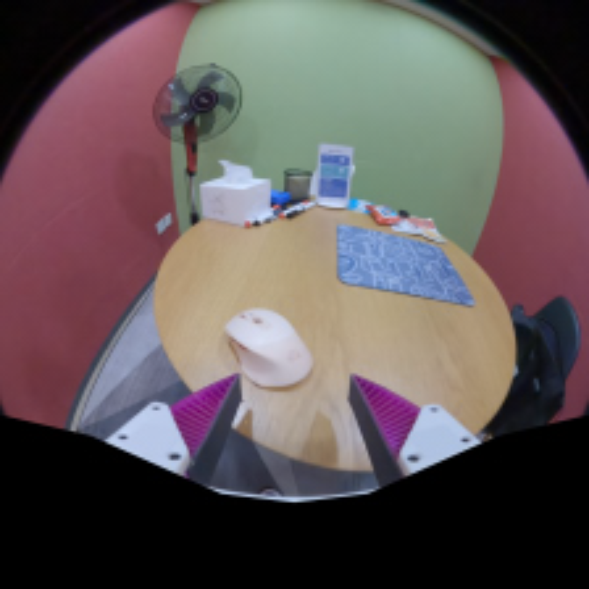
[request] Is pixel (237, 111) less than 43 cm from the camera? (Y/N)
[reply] N
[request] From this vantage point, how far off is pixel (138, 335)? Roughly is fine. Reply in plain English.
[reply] Along the camera's viewing axis, pixel (138, 335) is 109 cm out.
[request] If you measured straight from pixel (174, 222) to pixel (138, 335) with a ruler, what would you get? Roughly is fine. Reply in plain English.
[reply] Pixel (174, 222) and pixel (138, 335) are 91 cm apart.
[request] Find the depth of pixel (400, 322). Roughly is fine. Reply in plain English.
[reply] Pixel (400, 322) appears at a camera distance of 32 cm.
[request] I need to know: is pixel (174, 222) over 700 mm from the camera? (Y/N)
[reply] Y
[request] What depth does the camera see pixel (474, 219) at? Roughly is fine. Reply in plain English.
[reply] The depth of pixel (474, 219) is 129 cm.
